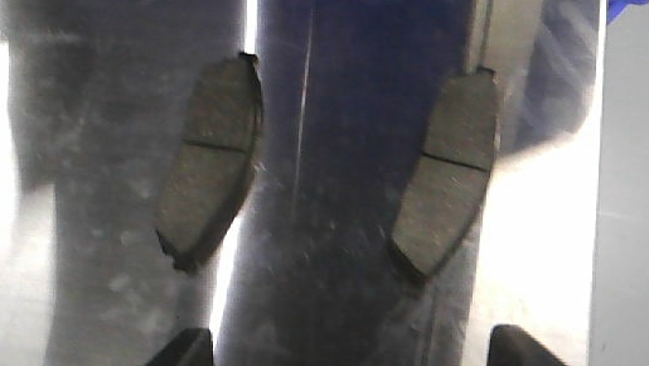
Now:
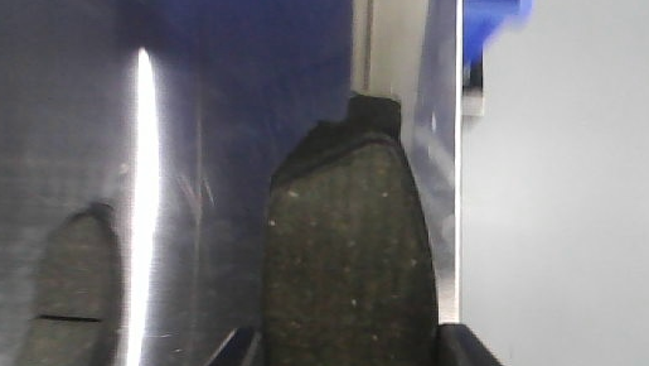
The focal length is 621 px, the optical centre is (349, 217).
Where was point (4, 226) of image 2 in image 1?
[159, 67]
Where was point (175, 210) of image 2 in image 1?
[317, 64]
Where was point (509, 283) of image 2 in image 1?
[605, 278]
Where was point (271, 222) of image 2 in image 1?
moved
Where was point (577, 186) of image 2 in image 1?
out of view
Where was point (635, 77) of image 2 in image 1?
out of view
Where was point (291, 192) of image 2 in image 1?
moved
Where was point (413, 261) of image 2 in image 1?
moved
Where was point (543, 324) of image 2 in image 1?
[639, 324]
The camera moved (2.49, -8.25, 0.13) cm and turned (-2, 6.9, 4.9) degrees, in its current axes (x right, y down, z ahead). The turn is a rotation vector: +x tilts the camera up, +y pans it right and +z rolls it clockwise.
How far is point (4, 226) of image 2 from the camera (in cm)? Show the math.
In image 1: (159, 67)
Lens distortion: small
Without the rotation = (159, 67) rotated by (2, -6.9, -4.9) degrees = (58, 57)
Parallax in y = 57 - 226 = -169 px
Pixels from centre = 57 - 217 = -160 px
Depth = (focal length × move down - pixels from centre × move ahead) / parallax = (621 × (-8.25) - (-160) × 0.13) / (-169) = (-5123.25 - (-20.8)) / (-169) = -5102.45 / (-169) = 30.2 cm
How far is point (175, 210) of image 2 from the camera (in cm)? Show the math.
In image 1: (317, 64)
Lens distortion: small
Without the rotation = (317, 64) rotated by (2, -6.9, -4.9) degrees = (226, 45)
Parallax in y = 45 - 210 = -165 px
Pixels from centre = 45 - 217 = -172 px
Depth = (focal length × move down - pixels from centre × move ahead) / parallax = (621 × (-8.25) - (-172) × 0.13) / (-165) = (-5123.25 - (-22.36)) / (-165) = -5100.89 / (-165) = 30.9 cm
